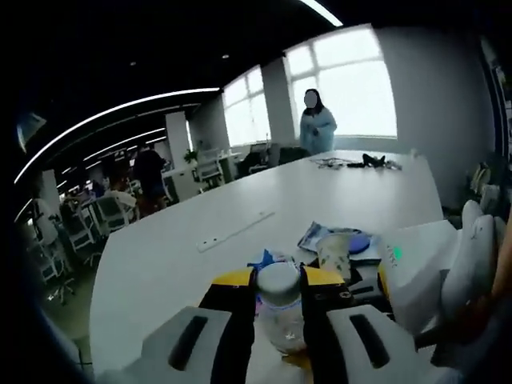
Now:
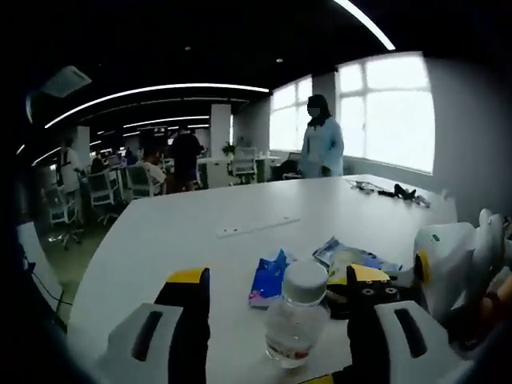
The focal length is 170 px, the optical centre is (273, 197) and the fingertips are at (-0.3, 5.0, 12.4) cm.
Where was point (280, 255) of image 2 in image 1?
[265, 255]
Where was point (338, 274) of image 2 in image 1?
[328, 262]
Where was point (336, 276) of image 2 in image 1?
[327, 265]
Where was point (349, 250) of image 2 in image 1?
[333, 232]
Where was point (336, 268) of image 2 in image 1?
[326, 255]
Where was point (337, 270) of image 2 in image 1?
[327, 257]
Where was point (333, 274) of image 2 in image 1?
[323, 263]
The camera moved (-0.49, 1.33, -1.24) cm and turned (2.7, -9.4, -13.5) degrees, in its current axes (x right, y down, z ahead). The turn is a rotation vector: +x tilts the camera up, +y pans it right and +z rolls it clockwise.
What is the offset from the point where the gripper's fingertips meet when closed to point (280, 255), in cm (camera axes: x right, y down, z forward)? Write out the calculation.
Same point in image 1: (265, 255)
Lens distortion: small
Without the rotation = (265, 255) rotated by (-2.7, 9.4, 13.5) degrees = (278, 264)
Disparity in y = 264 - 255 = 9 px, too small to triangulate
Depth ≈ 34.2 cm
Right of the camera ≈ 1.5 cm
Down from the camera ≈ 12.1 cm
From the fingertips = (right, down, depth) - fingertips = (1.5, 12.1, 34.2) - (-0.3, 5.0, 12.4) = (1.8, 7.1, 21.8) cm
Between the fingers? no
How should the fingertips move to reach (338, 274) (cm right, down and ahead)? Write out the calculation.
Same point in image 1: (328, 262)
Lens distortion: too large to triangulate
Depth ≈ 25.3 cm
Right of the camera ≈ 11.0 cm
Down from the camera ≈ 13.0 cm
From the fingertips = (right, down, depth) - fingertips = (11.0, 13.0, 25.3) - (-0.3, 5.0, 12.4) = (11.3, 8.0, 12.9) cm
Between the fingers? no
